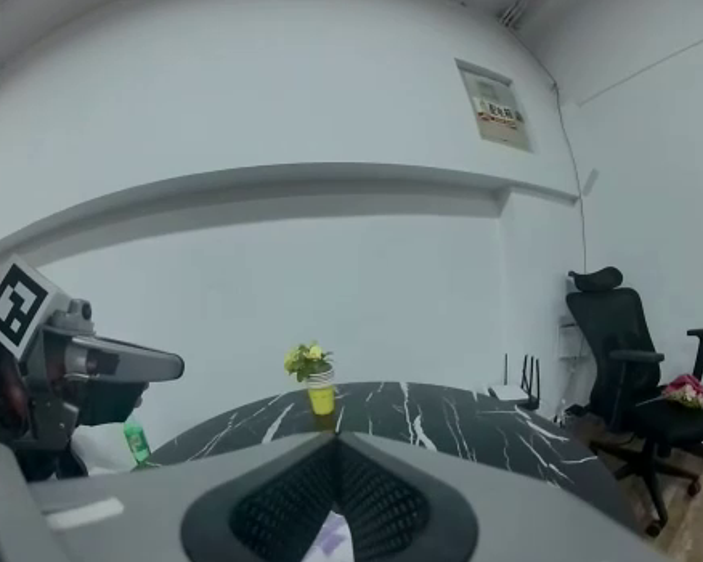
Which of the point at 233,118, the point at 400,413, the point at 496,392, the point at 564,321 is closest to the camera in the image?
the point at 400,413

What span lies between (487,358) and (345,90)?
1.423 m

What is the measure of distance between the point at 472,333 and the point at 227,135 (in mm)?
1369

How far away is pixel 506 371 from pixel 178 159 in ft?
5.925

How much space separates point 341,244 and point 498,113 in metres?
1.149

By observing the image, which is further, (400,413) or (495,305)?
(495,305)

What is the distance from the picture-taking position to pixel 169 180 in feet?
2.410

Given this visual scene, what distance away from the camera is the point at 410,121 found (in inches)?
37.40

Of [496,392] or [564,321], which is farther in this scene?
[564,321]

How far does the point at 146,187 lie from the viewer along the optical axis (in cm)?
72.2

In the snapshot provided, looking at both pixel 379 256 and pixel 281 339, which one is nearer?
pixel 281 339

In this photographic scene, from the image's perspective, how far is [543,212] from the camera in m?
1.172

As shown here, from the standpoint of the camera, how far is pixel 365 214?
1.027m

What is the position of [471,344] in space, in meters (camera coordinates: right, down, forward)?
(0.601, 0.305, 1.114)

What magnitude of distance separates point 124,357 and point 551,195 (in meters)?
1.817

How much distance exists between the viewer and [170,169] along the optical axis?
733mm

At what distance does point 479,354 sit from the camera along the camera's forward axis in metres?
1.124

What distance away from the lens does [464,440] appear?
35.0 centimetres

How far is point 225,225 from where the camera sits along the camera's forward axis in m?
0.903

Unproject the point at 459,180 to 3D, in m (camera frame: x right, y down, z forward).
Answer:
(0.510, -0.484, 1.080)

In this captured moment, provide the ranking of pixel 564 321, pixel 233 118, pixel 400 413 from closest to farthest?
1. pixel 400 413
2. pixel 233 118
3. pixel 564 321

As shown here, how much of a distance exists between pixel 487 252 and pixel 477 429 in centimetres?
100.0

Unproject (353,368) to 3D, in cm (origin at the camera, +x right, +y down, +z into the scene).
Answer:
(1.2, 36.8, 97.2)
